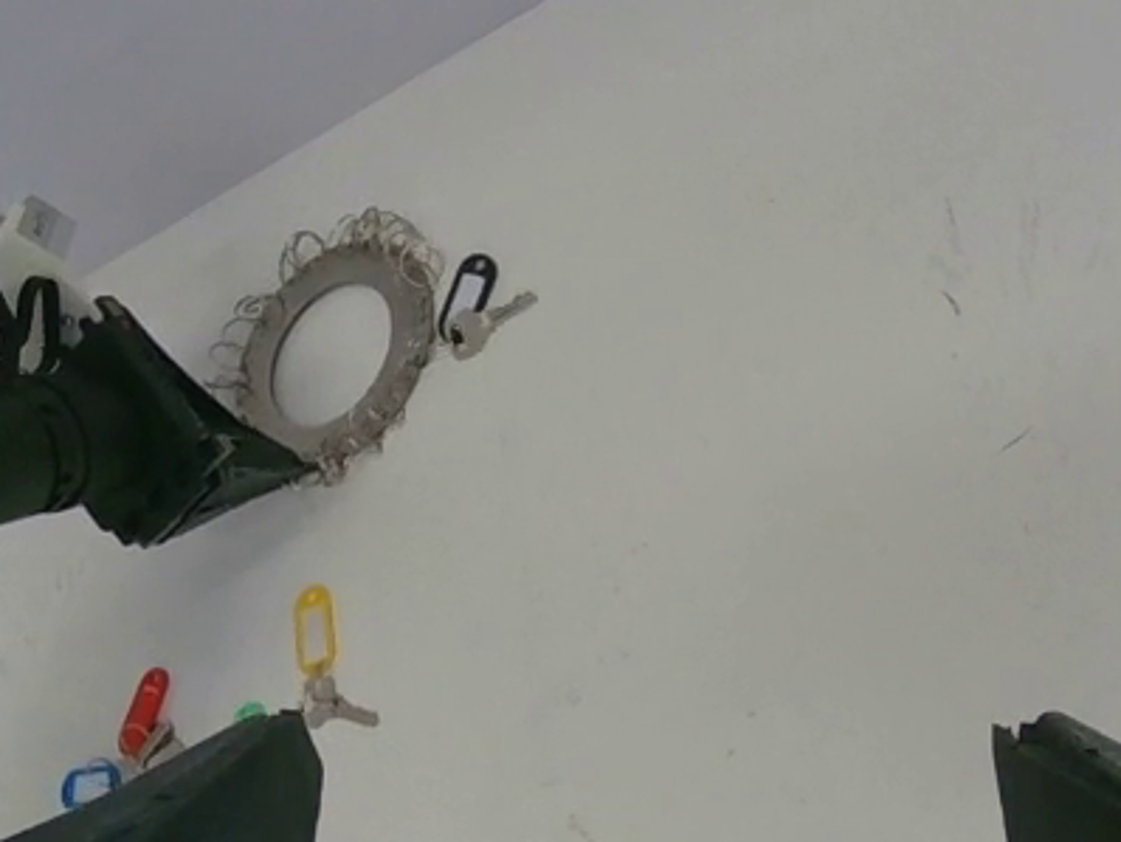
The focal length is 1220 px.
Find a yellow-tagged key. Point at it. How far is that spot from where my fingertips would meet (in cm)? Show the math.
Where the fingertips would meet: at (653, 733), depth: about 14.9 cm
Yellow-tagged key: at (316, 606), depth: about 61.7 cm
Forward = object depth - fingertip depth = 61.7 - 14.9 = 46.8 cm
Right of the fingertips: about -17.5 cm
Down from the fingertips: about -0.8 cm
Distance = sqrt(forward^2 + right^2 + down^2) = sqrt(46.8^2 + (-17.5)^2 + (-0.8)^2) = 50.0 cm
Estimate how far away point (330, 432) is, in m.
0.65
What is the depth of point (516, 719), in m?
0.54
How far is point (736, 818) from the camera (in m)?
0.47
